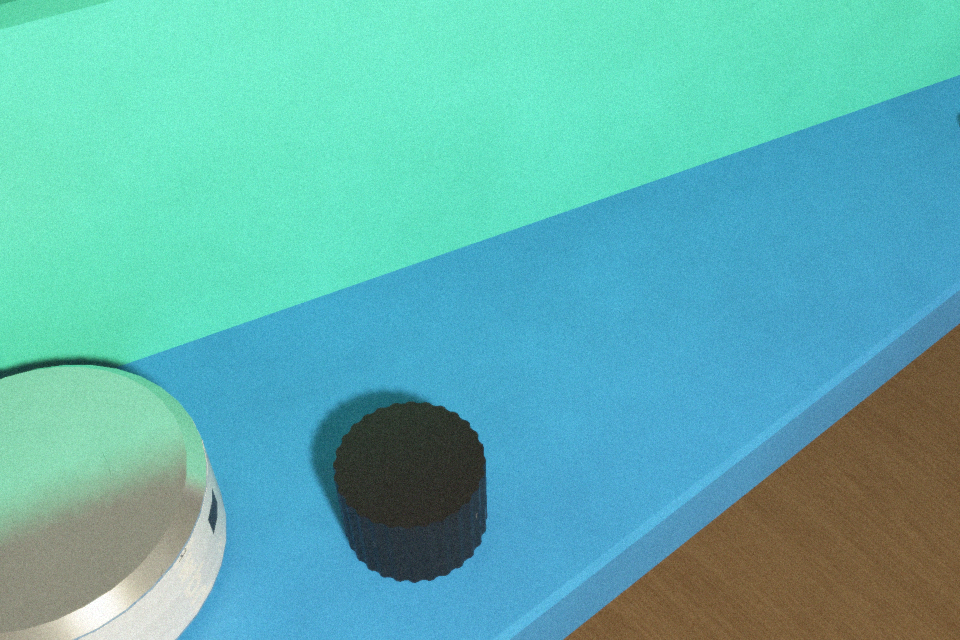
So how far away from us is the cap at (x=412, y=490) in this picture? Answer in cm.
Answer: 27.9 cm
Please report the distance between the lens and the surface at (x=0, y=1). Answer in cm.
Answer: 47.6 cm
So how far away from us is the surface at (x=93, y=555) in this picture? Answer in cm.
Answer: 25.9 cm
